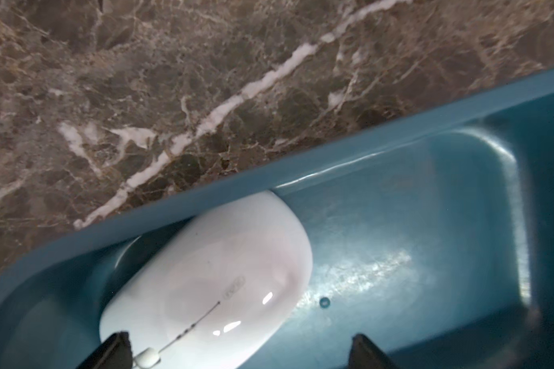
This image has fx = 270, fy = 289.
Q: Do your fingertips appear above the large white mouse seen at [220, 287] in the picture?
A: no
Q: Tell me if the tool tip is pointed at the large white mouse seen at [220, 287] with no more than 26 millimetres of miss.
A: yes
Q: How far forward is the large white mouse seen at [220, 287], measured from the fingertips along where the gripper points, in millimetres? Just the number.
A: 17
